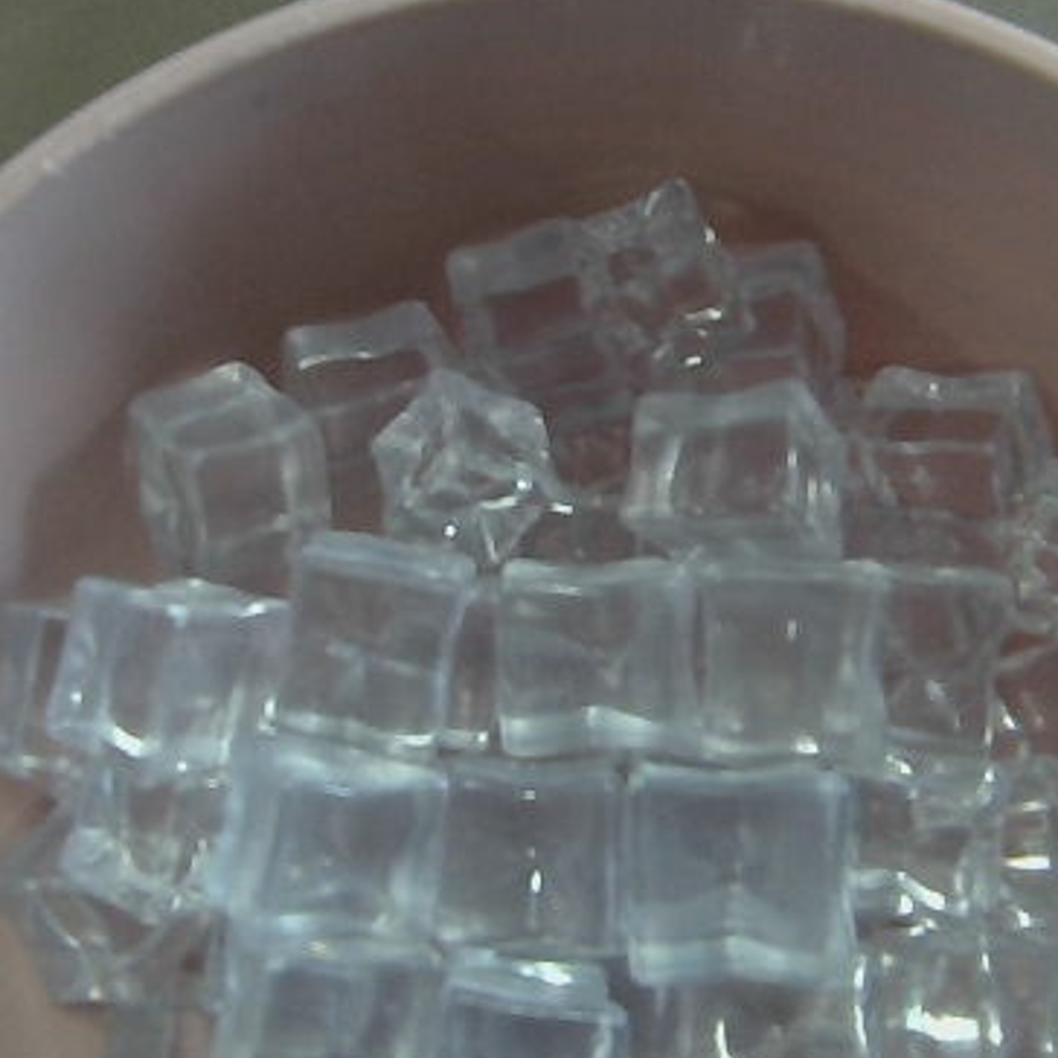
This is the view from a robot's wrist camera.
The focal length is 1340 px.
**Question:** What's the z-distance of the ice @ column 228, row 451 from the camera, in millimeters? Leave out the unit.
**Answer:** 185

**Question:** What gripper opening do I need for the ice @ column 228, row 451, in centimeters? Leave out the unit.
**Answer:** 2.6

